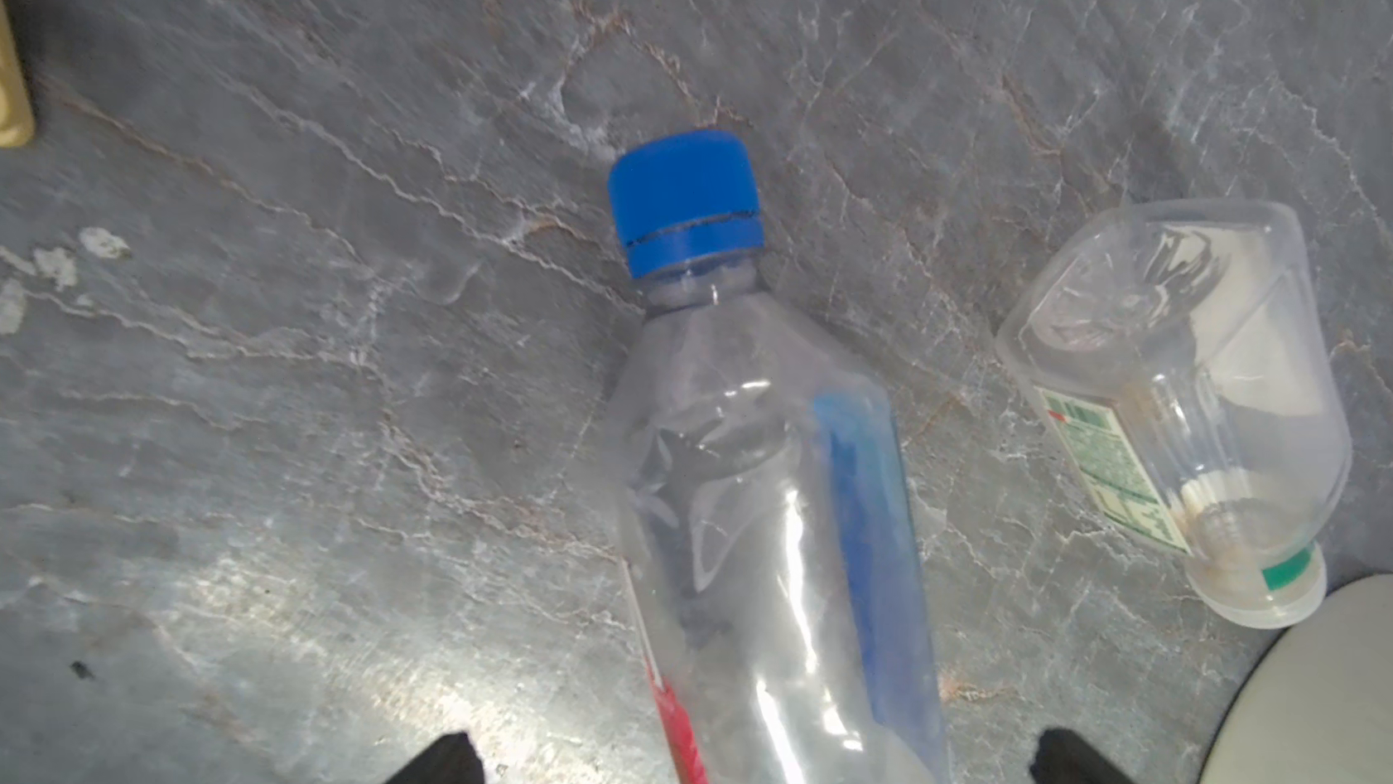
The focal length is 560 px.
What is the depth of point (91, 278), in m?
0.116
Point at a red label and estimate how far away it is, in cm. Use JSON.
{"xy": [677, 721], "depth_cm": 11.8}
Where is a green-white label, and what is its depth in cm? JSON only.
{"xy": [1091, 431], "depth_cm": 16.2}
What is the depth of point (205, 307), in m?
0.122
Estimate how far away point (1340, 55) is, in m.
0.218
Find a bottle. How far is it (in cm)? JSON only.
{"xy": [759, 483], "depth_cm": 10.4}
